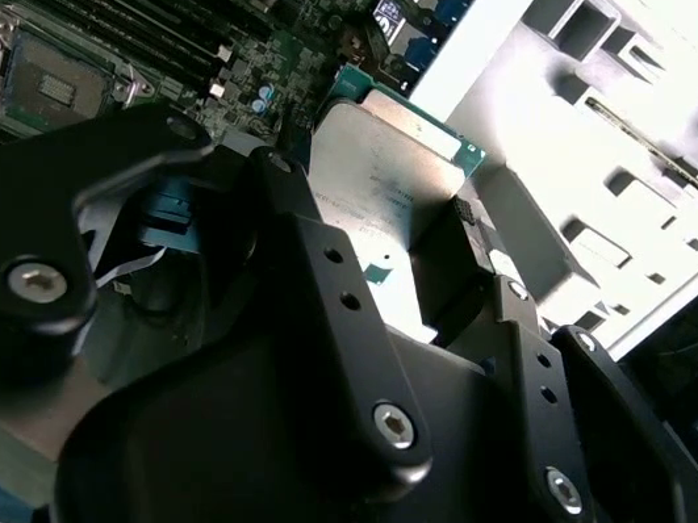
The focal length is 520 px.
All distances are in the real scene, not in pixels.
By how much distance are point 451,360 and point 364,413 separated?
0.117ft

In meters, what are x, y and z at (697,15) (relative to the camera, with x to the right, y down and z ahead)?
(0.219, -0.155, 0.332)

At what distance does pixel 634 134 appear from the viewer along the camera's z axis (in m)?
0.364

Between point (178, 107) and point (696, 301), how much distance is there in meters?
1.622

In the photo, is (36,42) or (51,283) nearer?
(51,283)

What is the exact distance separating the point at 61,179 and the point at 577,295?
0.252 m

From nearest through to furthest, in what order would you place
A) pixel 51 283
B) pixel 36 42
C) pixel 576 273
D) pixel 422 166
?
pixel 51 283 → pixel 422 166 → pixel 576 273 → pixel 36 42

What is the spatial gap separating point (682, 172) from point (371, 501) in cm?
39.1

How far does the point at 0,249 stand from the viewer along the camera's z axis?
6.4 cm

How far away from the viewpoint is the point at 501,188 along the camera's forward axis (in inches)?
14.52

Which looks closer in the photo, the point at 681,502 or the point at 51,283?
the point at 51,283

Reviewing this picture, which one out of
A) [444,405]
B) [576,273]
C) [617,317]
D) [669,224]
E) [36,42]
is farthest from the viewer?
[617,317]

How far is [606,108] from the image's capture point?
34.2 cm

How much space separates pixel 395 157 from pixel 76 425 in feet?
0.349

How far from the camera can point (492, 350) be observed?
4.21 inches

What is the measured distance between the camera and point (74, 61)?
31.0cm

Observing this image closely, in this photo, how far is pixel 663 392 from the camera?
1643 millimetres

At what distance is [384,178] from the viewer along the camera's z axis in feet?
0.483

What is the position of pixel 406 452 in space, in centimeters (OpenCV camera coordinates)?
(0.7, 2.4, 6.5)

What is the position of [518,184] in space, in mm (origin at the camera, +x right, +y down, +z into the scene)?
(115, -52, 357)

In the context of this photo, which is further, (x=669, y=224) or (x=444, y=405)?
(x=669, y=224)

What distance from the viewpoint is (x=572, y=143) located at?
372mm

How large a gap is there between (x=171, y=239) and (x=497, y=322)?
0.071 metres
